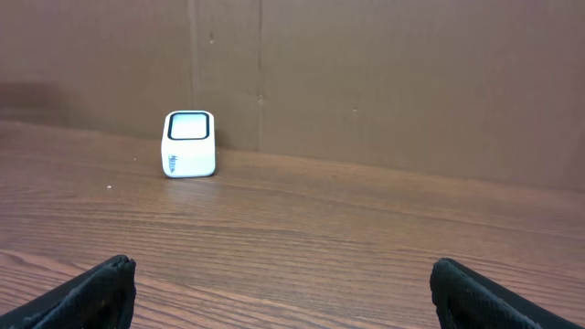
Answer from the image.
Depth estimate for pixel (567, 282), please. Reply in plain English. The distance from the camera to pixel (567, 282) is 35.5 cm.
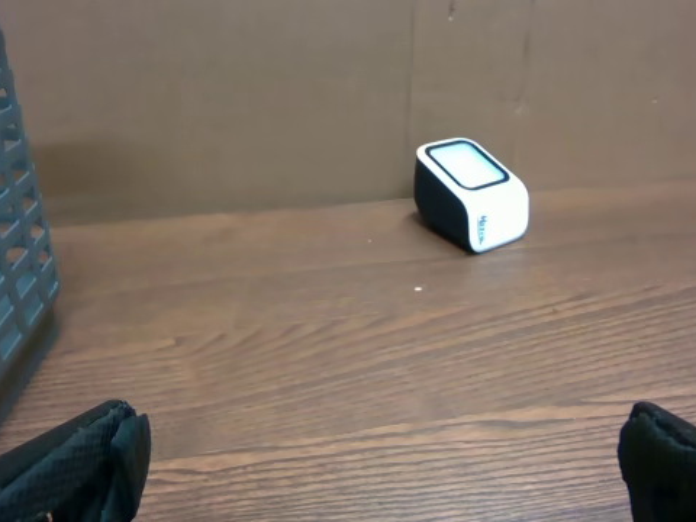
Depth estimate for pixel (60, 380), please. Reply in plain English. The distance from the camera to pixel (60, 380) is 35.7 cm.
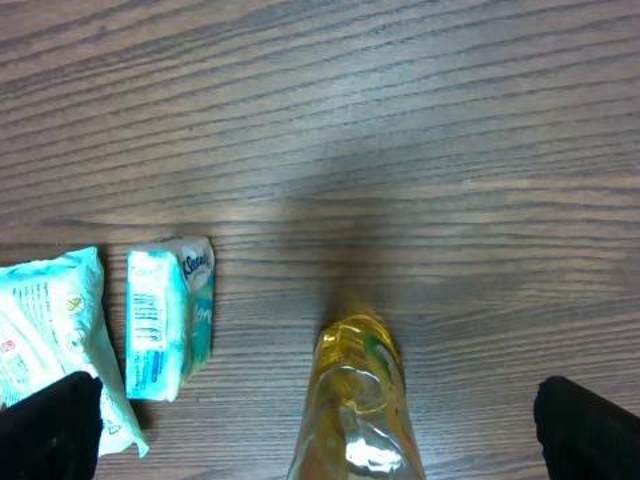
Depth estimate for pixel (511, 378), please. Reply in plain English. The distance from the camera to pixel (511, 378) is 24.5 cm.
